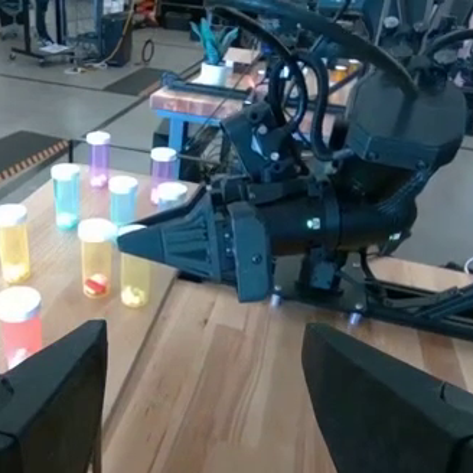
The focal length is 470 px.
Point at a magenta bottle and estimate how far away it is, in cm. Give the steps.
Position in the image: (100, 137)
Endpoints: (98, 131), (98, 188)
Size in pixels = 188 - 131 = 57 px
Physical size ~ 6.6 cm
Depth = focal length * physical size / size in pixels = 470 * 6.6 / 57 = 54.4 cm
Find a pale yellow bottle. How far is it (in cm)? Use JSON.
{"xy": [10, 214], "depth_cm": 37.1}
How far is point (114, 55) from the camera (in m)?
5.669
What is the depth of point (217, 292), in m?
0.661
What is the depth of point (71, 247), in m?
0.446
